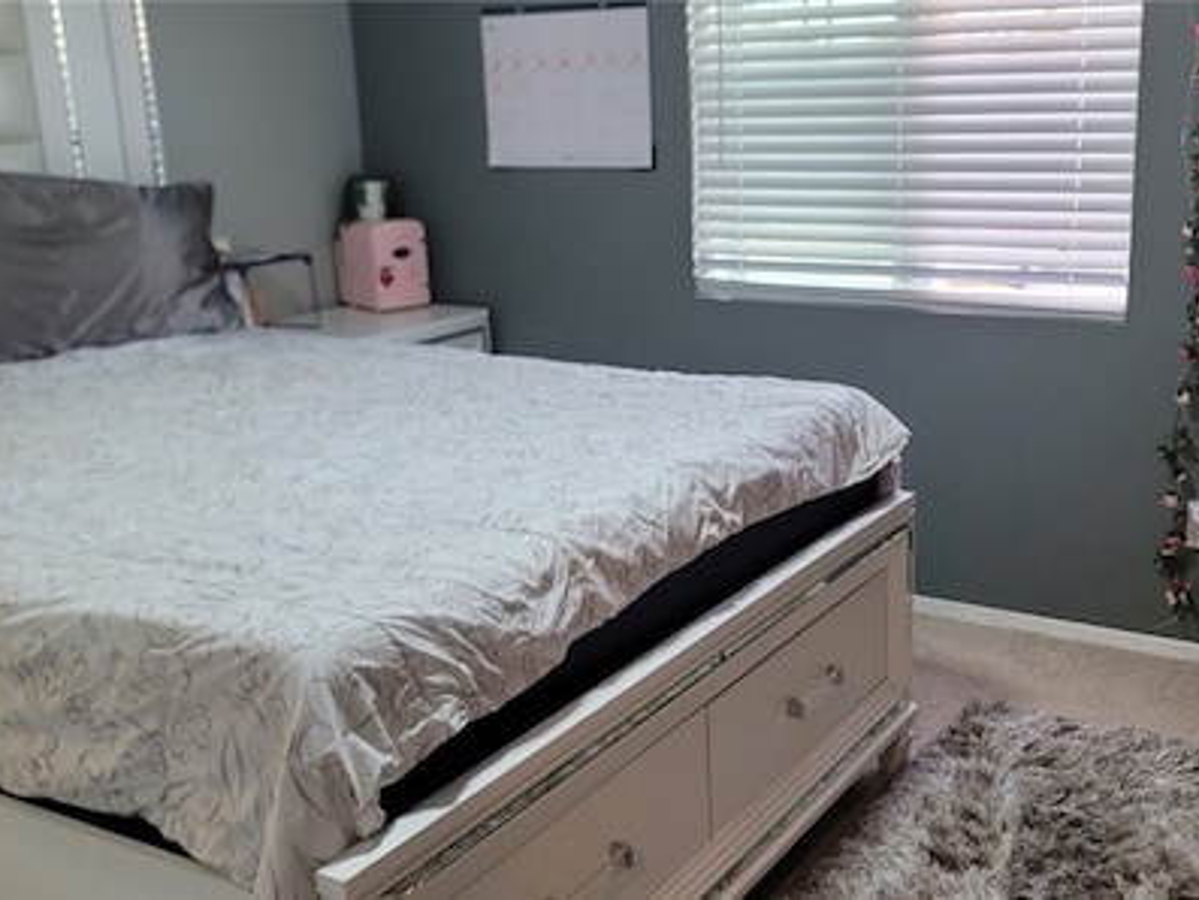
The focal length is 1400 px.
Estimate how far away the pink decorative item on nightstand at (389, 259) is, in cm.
399.6
